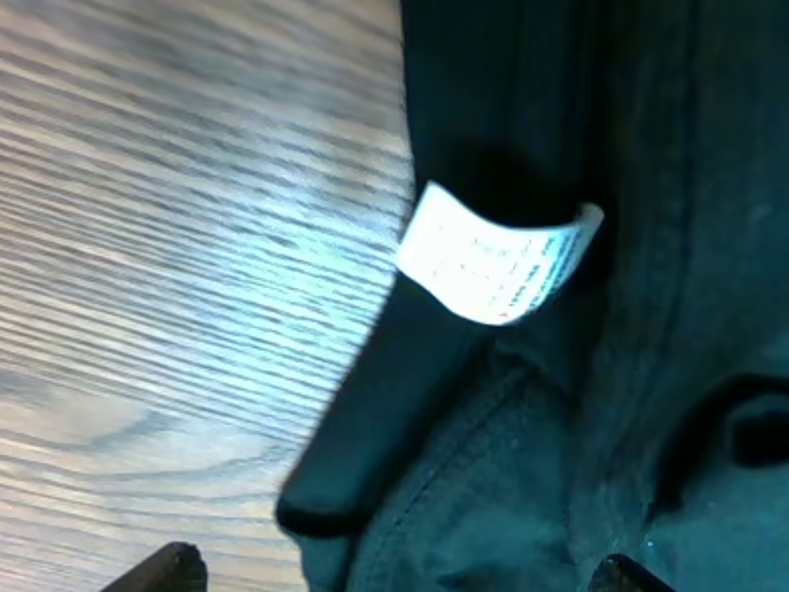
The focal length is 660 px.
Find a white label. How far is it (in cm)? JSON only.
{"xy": [490, 266], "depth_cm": 10.9}
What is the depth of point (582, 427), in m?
0.130
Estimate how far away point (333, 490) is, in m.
0.165
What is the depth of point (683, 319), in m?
0.112
